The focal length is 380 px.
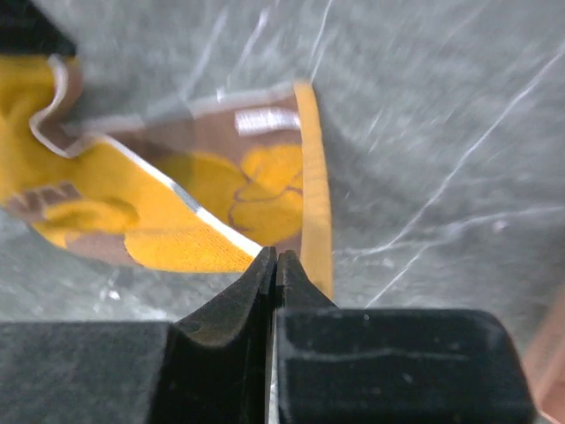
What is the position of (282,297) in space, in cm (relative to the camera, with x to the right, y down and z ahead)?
(0.0, 2.1, 9.3)

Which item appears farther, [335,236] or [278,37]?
[278,37]

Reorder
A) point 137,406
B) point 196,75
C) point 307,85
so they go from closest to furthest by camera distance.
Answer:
point 137,406
point 307,85
point 196,75

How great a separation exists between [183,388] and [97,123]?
38.6 centimetres

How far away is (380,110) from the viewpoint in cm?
31.6

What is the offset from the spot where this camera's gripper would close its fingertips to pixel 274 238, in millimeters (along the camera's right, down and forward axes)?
(-4, 2, 150)

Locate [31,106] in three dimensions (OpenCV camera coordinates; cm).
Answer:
(-21.2, -8.9, 32.7)

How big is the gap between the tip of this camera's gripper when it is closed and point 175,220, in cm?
16.0

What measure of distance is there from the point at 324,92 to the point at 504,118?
14.6 cm

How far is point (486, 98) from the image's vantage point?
0.986ft

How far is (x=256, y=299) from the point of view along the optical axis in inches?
3.63

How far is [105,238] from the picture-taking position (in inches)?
12.70

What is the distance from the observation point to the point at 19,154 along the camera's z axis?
1.074 feet

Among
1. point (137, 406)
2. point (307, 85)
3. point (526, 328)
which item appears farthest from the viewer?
point (307, 85)

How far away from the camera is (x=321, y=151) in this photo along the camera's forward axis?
29.6 cm

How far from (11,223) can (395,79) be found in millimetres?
375

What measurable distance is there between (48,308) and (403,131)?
0.340m

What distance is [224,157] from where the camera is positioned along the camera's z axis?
334mm

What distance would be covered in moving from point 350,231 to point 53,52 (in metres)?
0.286

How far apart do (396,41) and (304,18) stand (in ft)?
0.289

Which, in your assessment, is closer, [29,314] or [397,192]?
[397,192]

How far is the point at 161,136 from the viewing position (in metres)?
0.351

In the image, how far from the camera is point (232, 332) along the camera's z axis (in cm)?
6.7

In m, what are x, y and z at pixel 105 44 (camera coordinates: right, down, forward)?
(-0.179, -0.170, 0.390)

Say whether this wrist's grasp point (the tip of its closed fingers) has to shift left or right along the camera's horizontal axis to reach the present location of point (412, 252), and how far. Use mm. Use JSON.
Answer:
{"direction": "right", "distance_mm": 100}

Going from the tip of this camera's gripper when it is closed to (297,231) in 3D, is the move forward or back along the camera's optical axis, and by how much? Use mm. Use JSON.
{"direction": "forward", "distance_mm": 147}
